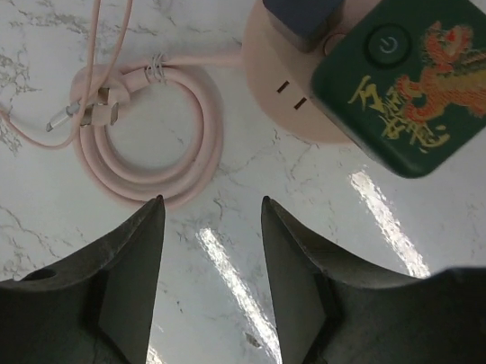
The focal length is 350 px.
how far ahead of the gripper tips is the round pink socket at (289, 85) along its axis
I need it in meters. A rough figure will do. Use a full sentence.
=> The remaining forward travel before the fingers are even with the round pink socket at (289, 85) is 0.07 meters.
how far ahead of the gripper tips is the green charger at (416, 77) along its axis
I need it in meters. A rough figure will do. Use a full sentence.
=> The remaining forward travel before the fingers are even with the green charger at (416, 77) is 0.02 meters.
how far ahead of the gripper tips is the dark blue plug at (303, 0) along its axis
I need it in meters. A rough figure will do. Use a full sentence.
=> The remaining forward travel before the fingers are even with the dark blue plug at (303, 0) is 0.07 meters.
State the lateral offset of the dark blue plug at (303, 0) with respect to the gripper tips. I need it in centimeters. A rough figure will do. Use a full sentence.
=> To line the gripper up with the dark blue plug at (303, 0), it needs to move 4 centimeters to the right.
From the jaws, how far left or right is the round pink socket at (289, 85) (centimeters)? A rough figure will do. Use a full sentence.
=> The off-center distance of the round pink socket at (289, 85) from the gripper centerline is 4 centimeters to the right.
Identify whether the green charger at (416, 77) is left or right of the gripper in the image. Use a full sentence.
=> To bring the tool in line with the green charger at (416, 77), nudge it right.
